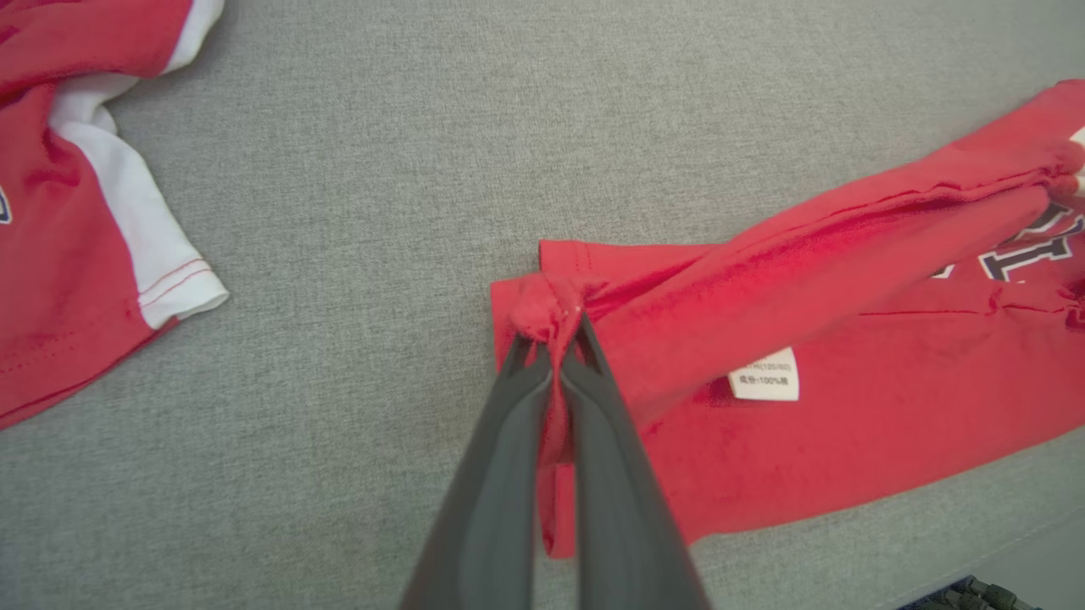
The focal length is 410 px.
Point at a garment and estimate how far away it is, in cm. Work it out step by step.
Location: (939, 357)
Edge pixels: (789, 210), (877, 497)
Apparent span = sqrt((877 - 789)**2 + (497 - 210)**2) = 300 px
True span ~ 12.3 cm
Depth = focal length * true span / apparent span = 410 * 12.3 / 300 = 16.8 cm
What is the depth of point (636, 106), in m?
0.20
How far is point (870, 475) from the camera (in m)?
0.16
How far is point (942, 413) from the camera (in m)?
0.17
